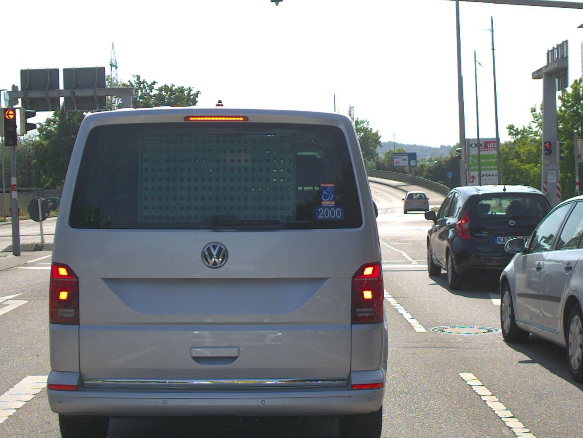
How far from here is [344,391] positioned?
21.3ft

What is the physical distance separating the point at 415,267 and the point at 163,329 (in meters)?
16.7

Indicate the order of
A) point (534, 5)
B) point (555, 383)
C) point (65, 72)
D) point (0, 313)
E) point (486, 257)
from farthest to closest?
point (65, 72) → point (534, 5) → point (486, 257) → point (0, 313) → point (555, 383)

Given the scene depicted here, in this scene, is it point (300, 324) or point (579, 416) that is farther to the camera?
point (579, 416)

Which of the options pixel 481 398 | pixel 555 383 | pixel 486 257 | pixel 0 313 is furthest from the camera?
pixel 486 257

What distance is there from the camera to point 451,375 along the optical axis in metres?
10.2

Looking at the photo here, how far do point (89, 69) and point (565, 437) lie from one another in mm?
47479

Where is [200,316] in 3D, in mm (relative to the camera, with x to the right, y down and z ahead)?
(-474, 502, 6510)

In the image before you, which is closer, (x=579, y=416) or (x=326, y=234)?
(x=326, y=234)

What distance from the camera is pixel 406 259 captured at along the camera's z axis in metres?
24.8

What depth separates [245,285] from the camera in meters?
6.69

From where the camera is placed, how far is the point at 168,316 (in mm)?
6319

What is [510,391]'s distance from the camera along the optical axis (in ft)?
30.4

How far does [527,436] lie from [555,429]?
34 cm

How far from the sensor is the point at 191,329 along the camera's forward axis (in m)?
6.45

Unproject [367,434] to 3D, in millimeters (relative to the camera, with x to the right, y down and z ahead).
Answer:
(425, 1204, 7034)

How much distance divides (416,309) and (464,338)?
2.96 metres

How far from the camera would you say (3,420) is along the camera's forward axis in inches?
324

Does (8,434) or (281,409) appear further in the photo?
(8,434)

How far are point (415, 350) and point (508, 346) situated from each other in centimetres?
93

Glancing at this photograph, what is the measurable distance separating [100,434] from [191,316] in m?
1.10

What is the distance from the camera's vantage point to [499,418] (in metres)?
8.31

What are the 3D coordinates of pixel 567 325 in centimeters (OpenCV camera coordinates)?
(224, 86, 1009)
